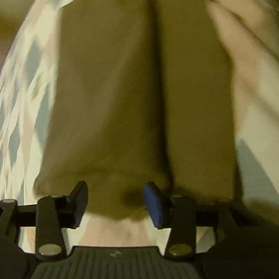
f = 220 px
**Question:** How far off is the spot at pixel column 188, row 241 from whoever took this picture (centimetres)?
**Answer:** 7

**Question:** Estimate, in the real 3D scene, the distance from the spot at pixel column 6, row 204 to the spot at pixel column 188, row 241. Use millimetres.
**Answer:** 78

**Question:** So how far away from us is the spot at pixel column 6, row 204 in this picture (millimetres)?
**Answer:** 83

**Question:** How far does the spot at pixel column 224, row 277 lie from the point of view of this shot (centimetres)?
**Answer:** 5

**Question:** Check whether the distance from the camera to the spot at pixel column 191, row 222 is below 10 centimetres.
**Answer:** Yep.

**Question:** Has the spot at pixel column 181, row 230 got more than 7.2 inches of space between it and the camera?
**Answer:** Nope.

